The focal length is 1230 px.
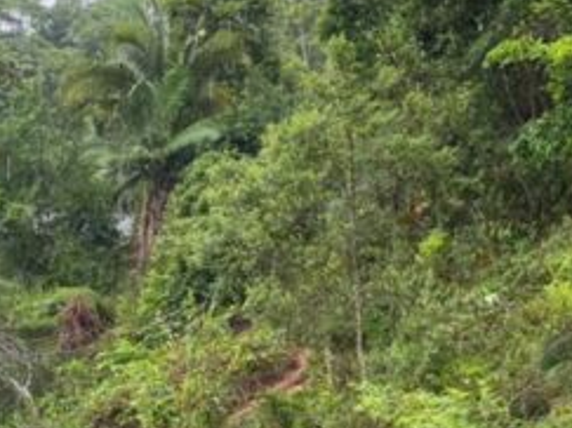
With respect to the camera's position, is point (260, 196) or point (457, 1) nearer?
point (260, 196)

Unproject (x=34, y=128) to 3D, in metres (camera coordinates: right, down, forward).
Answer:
(-7.36, -2.48, 36.40)

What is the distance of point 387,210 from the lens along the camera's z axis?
1916cm

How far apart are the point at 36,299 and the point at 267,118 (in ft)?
26.7

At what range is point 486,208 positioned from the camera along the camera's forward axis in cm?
2315

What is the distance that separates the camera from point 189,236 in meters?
29.7

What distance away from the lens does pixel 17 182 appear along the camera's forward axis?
36596 millimetres

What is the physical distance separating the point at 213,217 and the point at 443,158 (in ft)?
31.6

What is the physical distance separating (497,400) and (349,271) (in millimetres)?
5159

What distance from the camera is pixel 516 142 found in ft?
74.9

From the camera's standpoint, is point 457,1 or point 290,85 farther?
point 290,85

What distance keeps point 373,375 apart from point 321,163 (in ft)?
10.9

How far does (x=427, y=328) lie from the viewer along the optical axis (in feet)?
59.4

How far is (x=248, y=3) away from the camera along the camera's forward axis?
3884cm

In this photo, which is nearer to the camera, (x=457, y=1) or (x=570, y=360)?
(x=570, y=360)

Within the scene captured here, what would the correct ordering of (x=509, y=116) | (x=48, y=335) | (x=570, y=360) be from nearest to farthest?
1. (x=570, y=360)
2. (x=509, y=116)
3. (x=48, y=335)

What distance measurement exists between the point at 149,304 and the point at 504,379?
52.1 feet

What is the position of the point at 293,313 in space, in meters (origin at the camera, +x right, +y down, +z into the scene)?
(0.12, 1.62, 19.74)

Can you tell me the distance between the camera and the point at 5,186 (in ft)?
120

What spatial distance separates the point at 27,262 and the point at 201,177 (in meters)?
6.63

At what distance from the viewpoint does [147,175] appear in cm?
3610

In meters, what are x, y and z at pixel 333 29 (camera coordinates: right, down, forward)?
(1.07, -4.17, 28.17)

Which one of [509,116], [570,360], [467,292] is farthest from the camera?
[509,116]
